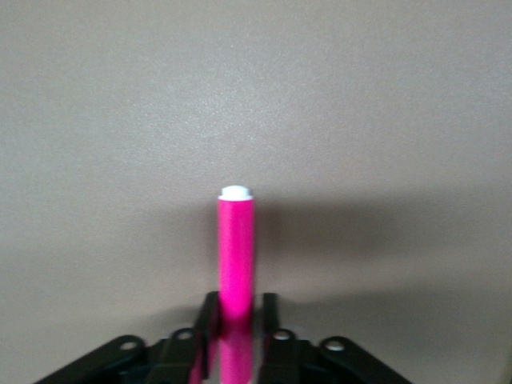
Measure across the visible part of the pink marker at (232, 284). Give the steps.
True size ≈ 1.5 cm
Opposite edges: (220, 284), (252, 284)
Size in the image = 252 − 220 = 32 px
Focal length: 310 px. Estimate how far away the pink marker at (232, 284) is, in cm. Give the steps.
Depth = focal length × true size ÷ size in the image = 310 × 1.5 ÷ 32 = 14.5 cm
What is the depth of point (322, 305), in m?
0.153
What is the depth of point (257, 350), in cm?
16.0
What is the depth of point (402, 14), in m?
0.139
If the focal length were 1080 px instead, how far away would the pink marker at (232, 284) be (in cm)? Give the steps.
Depth = focal length × true size ÷ size in the image = 1080 × 1.5 ÷ 32 = 50.6 cm
